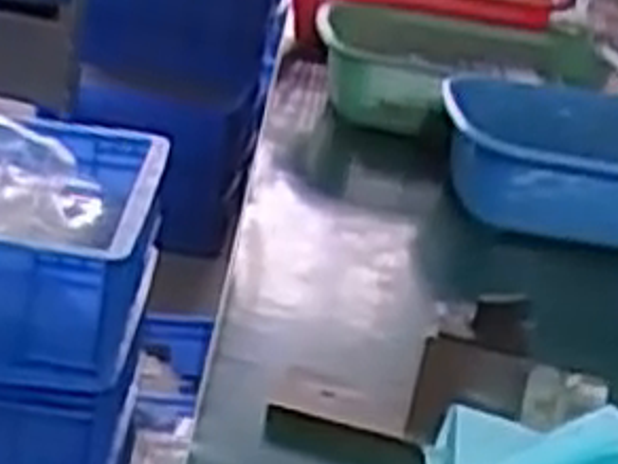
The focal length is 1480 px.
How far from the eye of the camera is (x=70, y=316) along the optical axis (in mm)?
1055

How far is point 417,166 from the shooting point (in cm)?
129.1

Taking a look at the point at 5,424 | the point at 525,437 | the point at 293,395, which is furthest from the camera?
the point at 5,424

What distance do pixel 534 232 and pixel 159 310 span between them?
1.336 m

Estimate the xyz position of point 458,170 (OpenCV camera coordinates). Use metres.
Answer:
(0.119, -0.049, 1.196)

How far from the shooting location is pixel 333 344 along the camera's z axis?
87.5 centimetres

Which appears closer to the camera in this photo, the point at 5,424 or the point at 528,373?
the point at 528,373

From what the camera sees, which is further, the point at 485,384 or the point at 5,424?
the point at 5,424

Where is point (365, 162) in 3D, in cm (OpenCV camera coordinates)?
(4.9, -6.1, 130.0)

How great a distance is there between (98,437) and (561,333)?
0.350 m

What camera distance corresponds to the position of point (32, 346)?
105.8cm

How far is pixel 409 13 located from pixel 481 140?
1.139 feet

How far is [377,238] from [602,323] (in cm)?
17.9

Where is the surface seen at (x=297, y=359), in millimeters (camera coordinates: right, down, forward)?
(-7, 74, 859)

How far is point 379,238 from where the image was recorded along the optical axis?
1069 mm

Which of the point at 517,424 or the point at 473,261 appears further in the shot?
the point at 473,261

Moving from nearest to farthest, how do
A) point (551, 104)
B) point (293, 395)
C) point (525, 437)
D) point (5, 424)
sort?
point (525, 437) → point (293, 395) → point (5, 424) → point (551, 104)

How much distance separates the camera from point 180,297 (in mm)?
2432

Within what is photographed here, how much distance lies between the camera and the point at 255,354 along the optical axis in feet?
2.824

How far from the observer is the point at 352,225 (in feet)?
3.628

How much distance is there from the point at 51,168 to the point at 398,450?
0.542 meters

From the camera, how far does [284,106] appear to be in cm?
149.0

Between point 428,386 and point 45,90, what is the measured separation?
5.354 feet
